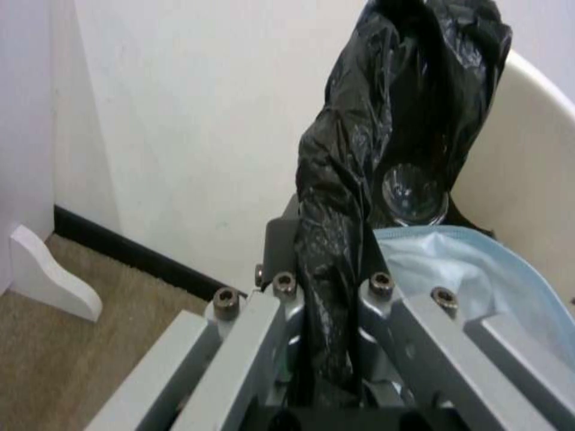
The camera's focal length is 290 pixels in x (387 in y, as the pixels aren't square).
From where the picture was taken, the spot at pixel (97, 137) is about 48.9 cm away.
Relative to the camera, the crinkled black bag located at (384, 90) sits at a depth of 11.8 cm.
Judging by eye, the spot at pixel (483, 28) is 12.8 cm from the camera.
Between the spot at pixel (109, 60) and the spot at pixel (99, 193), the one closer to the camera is the spot at pixel (109, 60).
